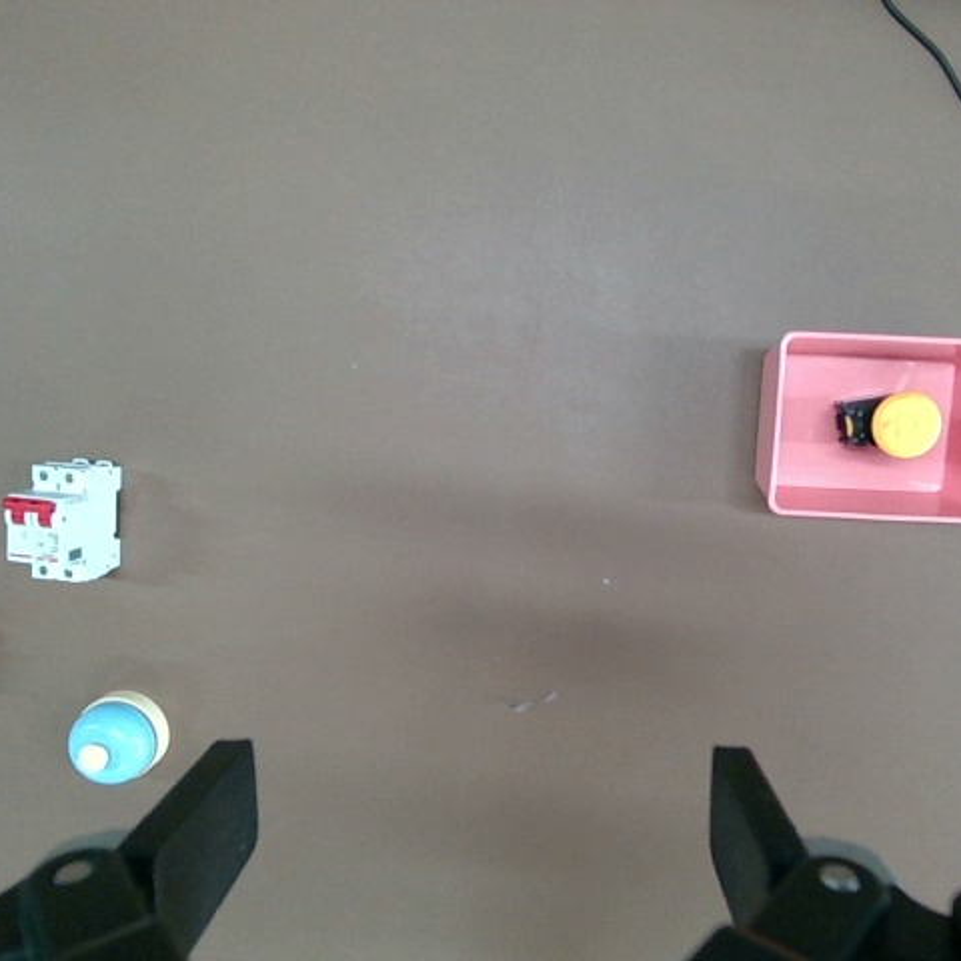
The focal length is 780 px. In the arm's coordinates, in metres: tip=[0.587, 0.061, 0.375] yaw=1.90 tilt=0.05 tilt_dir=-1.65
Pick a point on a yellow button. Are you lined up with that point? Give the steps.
Yellow button: pixel (907, 419)
Spot straight below the gripper: (546, 516)
Gap right in the picture ≈ 0.211 m
Gap up in the picture ≈ 0.067 m
Picture right, in the arm's axes = (cos(yaw), sin(yaw)) = (cos(1.90), sin(1.90)) = (-0.323, 0.946)
Picture up, in the arm's axes = (-sin(yaw), cos(yaw)) = (-0.946, -0.323)
Move = gap right × picture right + gap up × picture up = 0.211 × (-0.323, 0.946) + 0.067 × (-0.946, -0.323) = (-0.132, 0.178) m
Goal = tip + move = (0.587, 0.061) + (-0.132, 0.178) = (0.455, 0.239) m
Length of the move = √((-0.132)² + 0.178²) = 0.222 m
Lined up (within 0.02 m)? 0.222 ≥ 0.02, so no
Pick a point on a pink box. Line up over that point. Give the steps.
Pink box: pixel (809, 475)
Spot straight below the gripper: (546, 516)
Gap right in the picture ≈ 0.181 m
Gap up in the picture ≈ 0.028 m
Picture right, in the arm's axes = (cos(yaw), sin(yaw)) = (cos(1.90), sin(1.90)) = (-0.323, 0.946)
Picture up, in the arm's axes = (-sin(yaw), cos(yaw)) = (-0.946, -0.323)
Move = gap right × picture right + gap up × picture up = 0.181 × (-0.323, 0.946) + 0.028 × (-0.946, -0.323) = (-0.085, 0.162) m
Goal = tip + move = (0.587, 0.061) + (-0.085, 0.162) = (0.502, 0.223) m
Length of the move = √((-0.085)² + 0.162²) = 0.183 m
Lined up to begin with (within 0.02 m)? 0.183 ≥ 0.02, so no
